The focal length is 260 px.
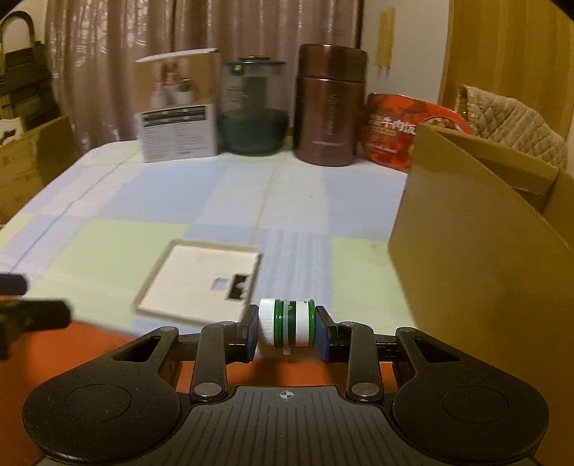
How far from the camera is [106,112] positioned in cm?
111.7

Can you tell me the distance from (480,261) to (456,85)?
1.654 ft

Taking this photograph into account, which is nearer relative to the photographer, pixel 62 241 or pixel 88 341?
pixel 88 341

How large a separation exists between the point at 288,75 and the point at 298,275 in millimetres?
335

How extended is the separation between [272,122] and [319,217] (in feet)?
0.678

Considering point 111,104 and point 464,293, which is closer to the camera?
point 464,293

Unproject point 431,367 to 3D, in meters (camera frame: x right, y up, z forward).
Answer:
(0.040, -0.032, 0.061)

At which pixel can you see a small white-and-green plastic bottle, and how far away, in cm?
(287, 323), 12.3 cm

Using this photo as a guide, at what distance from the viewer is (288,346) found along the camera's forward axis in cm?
12.5

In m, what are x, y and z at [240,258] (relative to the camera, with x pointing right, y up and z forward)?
(-0.039, -0.008, 0.233)

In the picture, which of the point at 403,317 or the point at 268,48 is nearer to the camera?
the point at 403,317

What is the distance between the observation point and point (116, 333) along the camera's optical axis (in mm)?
165

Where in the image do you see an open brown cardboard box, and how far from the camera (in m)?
(477, 258), 0.111 m

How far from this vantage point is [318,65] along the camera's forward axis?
317mm

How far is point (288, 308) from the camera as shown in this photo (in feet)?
0.416

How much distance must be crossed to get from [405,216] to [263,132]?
283mm

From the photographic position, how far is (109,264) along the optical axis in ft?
0.713

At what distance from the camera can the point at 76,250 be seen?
8.98 inches

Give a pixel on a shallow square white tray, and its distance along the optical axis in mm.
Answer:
(194, 283), 207 mm

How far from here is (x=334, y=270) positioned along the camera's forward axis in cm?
22.8
